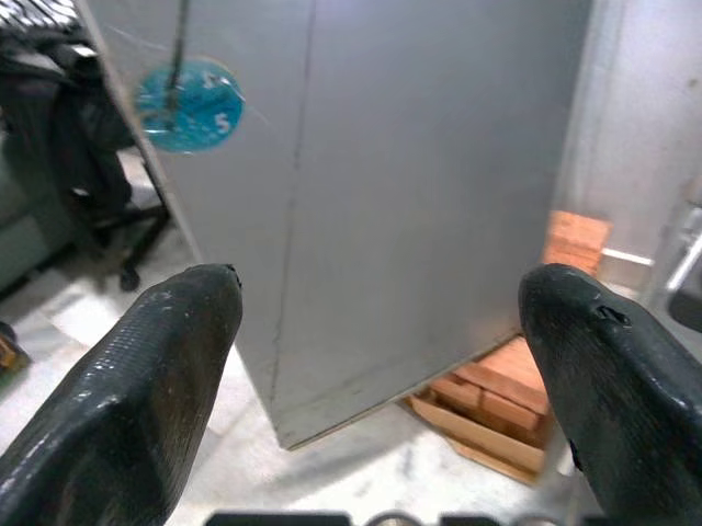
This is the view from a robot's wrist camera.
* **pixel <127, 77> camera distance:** 29 cm
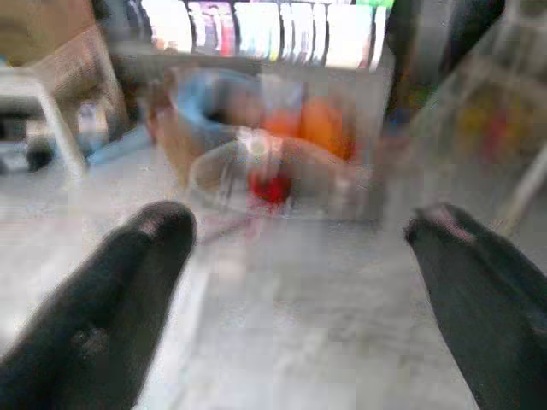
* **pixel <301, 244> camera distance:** 101 cm
